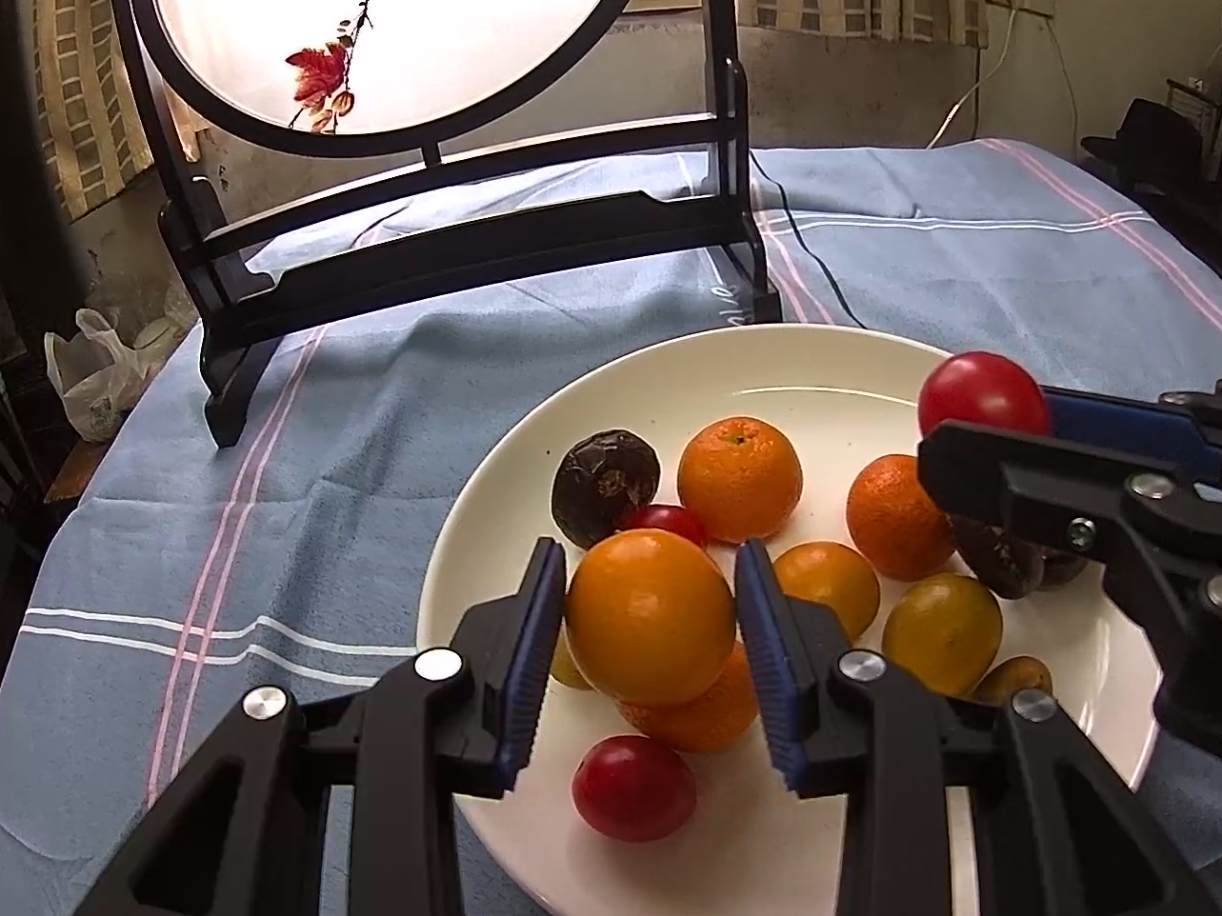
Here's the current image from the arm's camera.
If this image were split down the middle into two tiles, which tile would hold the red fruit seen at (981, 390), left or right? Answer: Right.
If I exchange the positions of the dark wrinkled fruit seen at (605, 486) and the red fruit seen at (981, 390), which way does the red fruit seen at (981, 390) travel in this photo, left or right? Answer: Left.
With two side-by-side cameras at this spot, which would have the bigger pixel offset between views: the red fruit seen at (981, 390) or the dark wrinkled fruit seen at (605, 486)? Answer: The red fruit.
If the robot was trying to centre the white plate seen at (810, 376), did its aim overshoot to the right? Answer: No.
